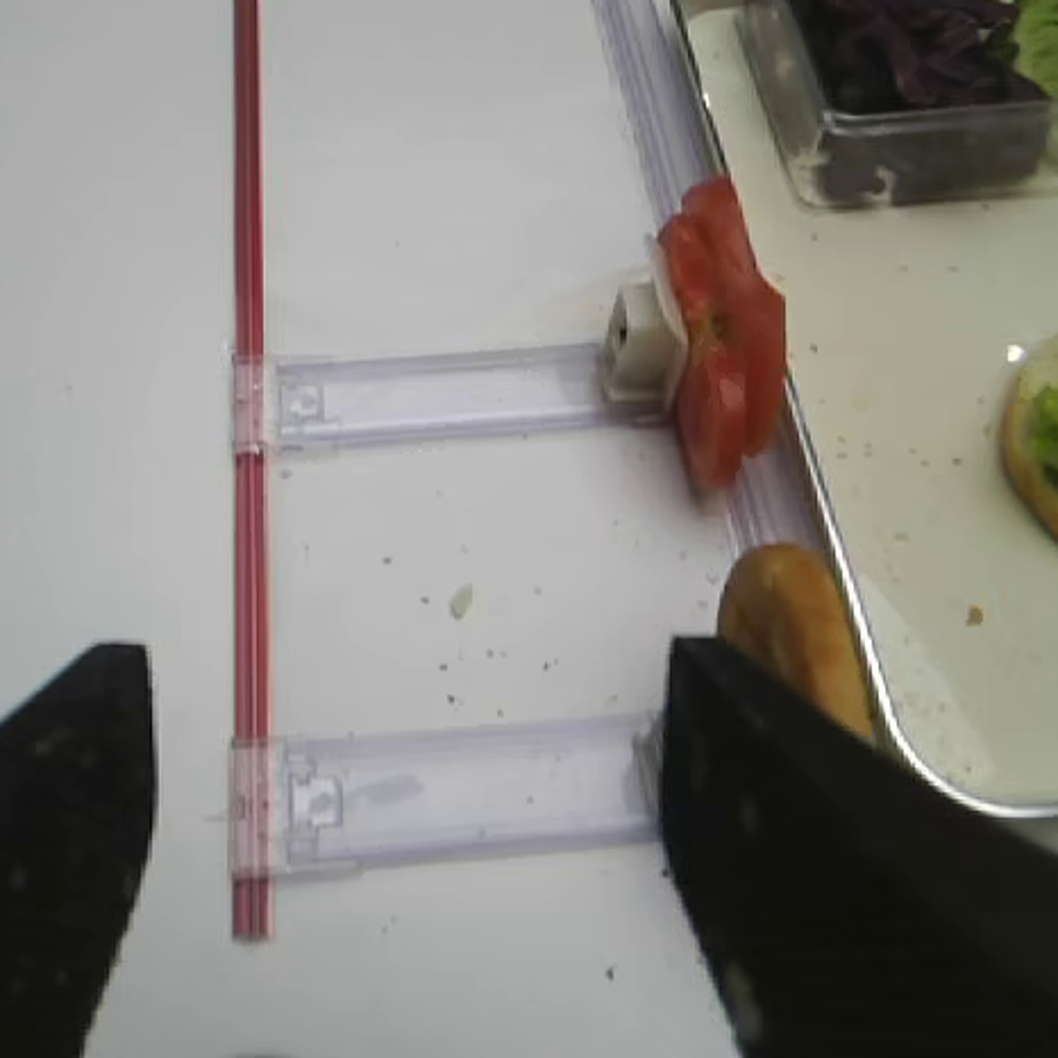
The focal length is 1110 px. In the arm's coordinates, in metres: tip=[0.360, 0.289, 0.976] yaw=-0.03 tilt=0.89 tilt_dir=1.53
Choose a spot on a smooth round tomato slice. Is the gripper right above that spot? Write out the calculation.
Smooth round tomato slice: pixel (709, 398)
Going straight down, the gripper lands at: (390, 952)
Gap right in the image ≈ 0.099 m
Gap up in the image ≈ 0.152 m
Image right, in the arm's axes = (cos(yaw), sin(yaw)) = (cos(-0.03), sin(-0.03)) = (1.000, -0.030)
Image up, in the arm's axes = (-sin(yaw), cos(yaw)) = (0.030, 1.000)
Move = gap right * image right + gap up * image up = 0.099 * (1.000, -0.030) + 0.152 * (0.030, 1.000) = (0.104, 0.149) m
New position = tip + move = (0.360, 0.289) + (0.104, 0.149) = (0.464, 0.438) m
Length of the move = sqrt(0.104^2 + 0.149^2) = 0.182 m
Lined up (within 0.02 m)? 0.182 >= 0.02, so no
